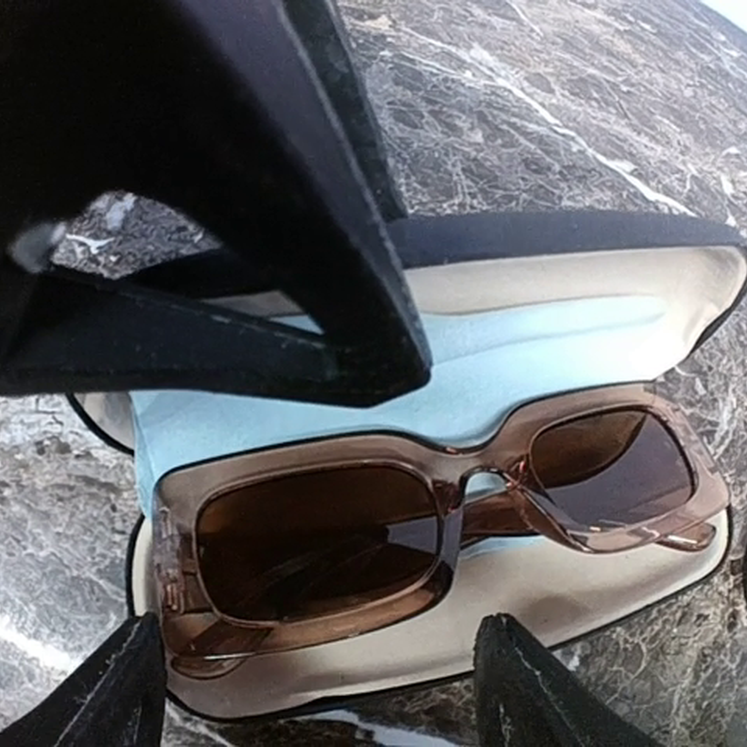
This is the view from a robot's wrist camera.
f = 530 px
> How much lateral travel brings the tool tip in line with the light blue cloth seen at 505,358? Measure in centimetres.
My estimate is 4 centimetres right.
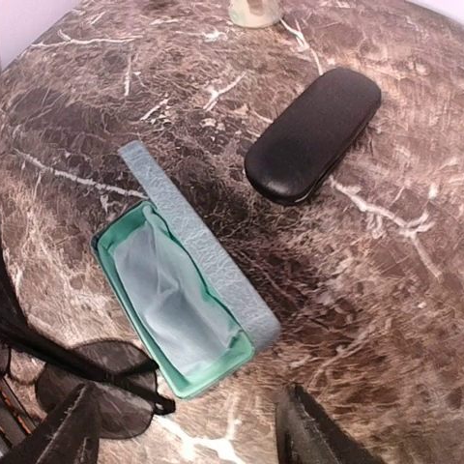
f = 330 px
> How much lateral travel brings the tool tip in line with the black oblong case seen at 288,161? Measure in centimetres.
My estimate is 8 centimetres right.
